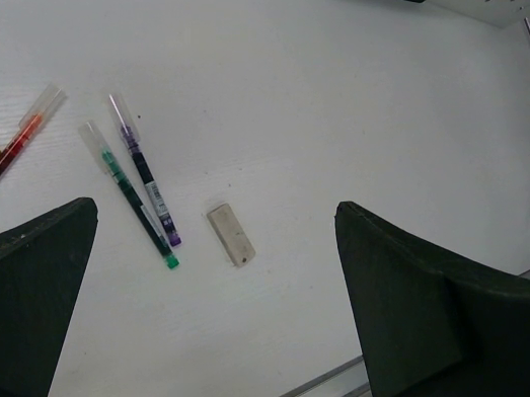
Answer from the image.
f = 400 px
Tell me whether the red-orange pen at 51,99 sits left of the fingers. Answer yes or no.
yes

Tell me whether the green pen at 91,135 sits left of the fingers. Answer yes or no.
yes

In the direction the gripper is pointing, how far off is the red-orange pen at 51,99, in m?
0.163

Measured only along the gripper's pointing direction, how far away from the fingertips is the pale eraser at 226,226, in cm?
9.7

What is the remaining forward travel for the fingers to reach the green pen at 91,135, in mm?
145

